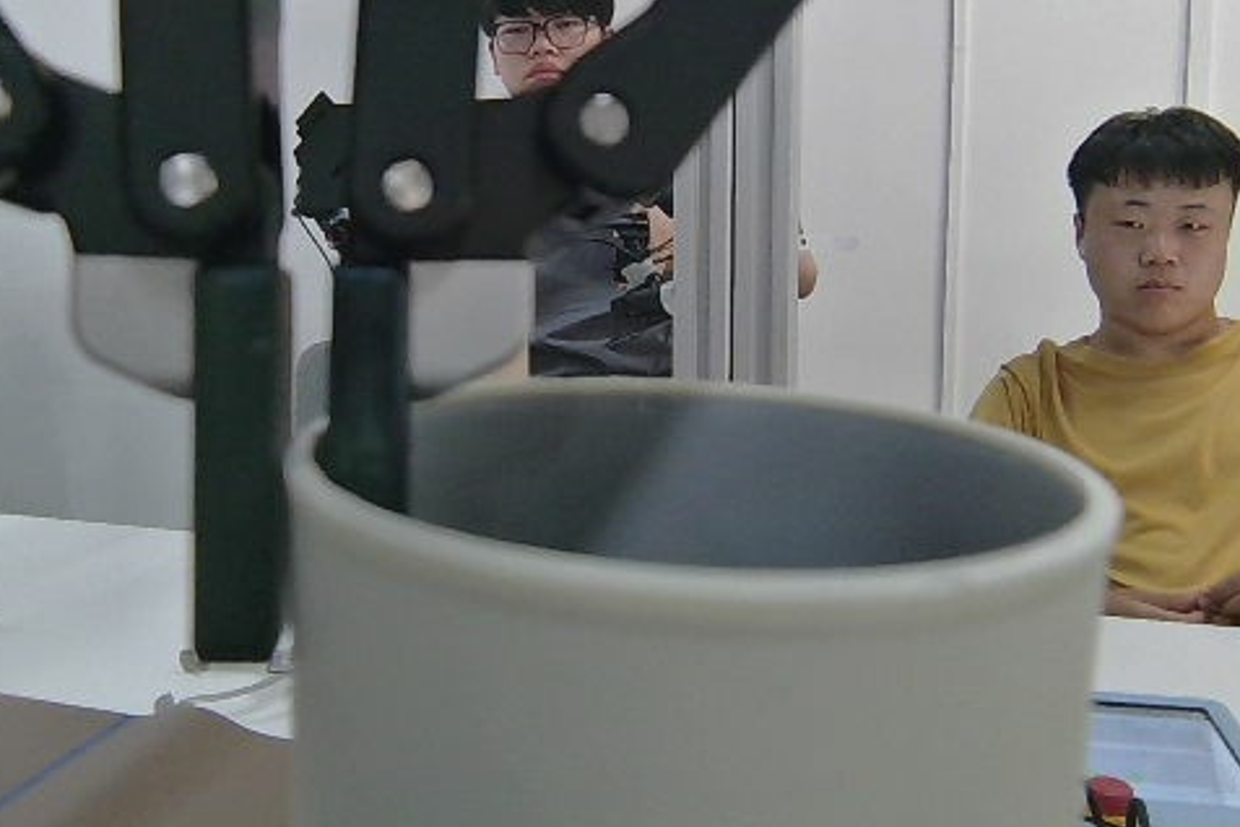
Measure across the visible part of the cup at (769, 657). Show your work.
Physical span ≈ 7.3 cm
Edges: (297, 657), (1090, 657)
Span in pixels = 1090 - 297 = 793 px
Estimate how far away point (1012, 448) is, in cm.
13.8
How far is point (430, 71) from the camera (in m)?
0.122
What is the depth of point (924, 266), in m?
2.448
